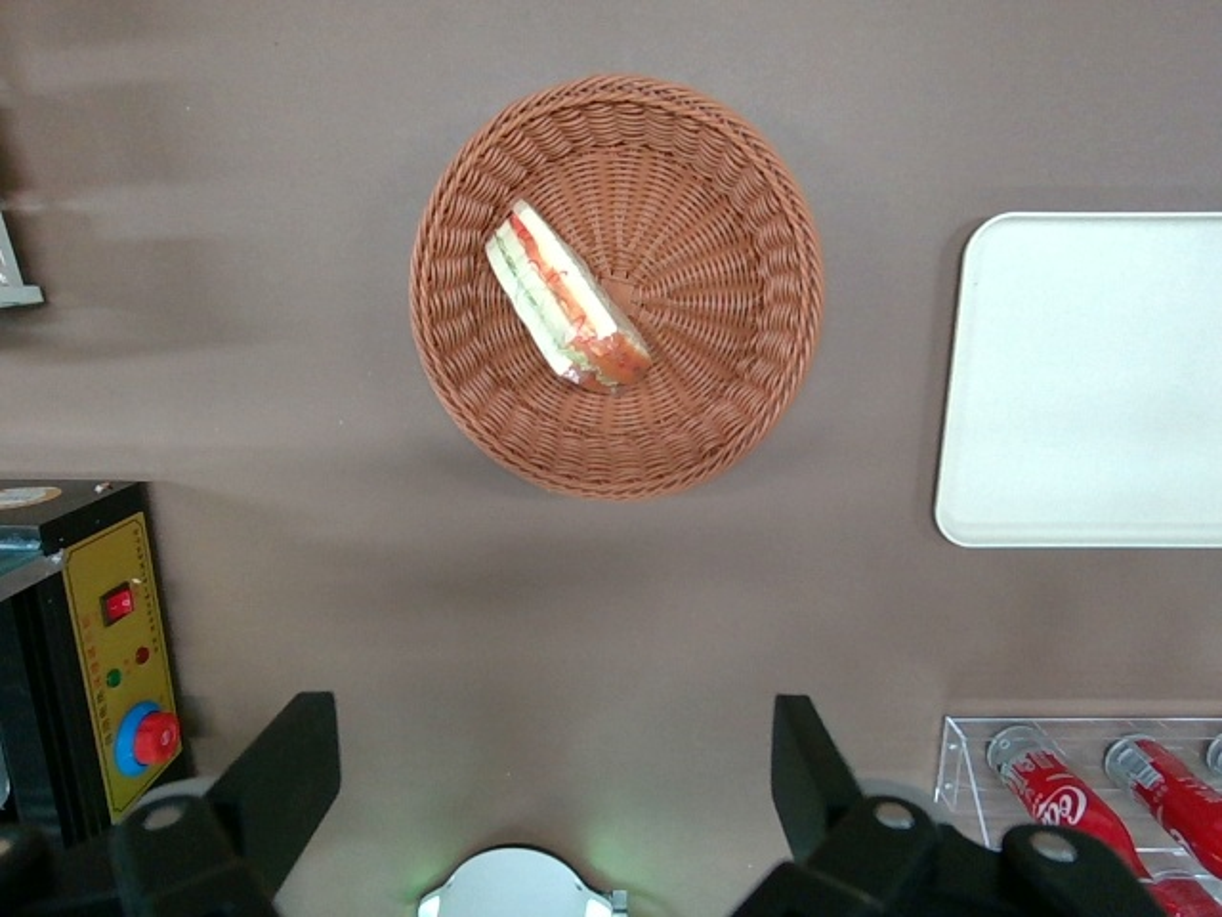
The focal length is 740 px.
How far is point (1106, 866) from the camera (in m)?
0.093
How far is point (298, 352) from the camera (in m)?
0.592
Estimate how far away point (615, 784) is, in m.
0.692
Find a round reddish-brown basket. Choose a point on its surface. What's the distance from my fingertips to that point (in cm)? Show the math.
Where the fingertips would meet: pixel (561, 705), depth ≈ 16.3 cm
Round reddish-brown basket: pixel (676, 201), depth ≈ 54.3 cm
Forward = object depth - fingertip depth = 54.3 - 16.3 = 38.0 cm
Right of the fingertips ≈ 5.7 cm
Down from the fingertips ≈ -24.8 cm
Distance = sqrt(forward^2 + right^2 + down^2) = sqrt(38.0^2 + 5.7^2 + (-24.8)^2) = 45.7 cm
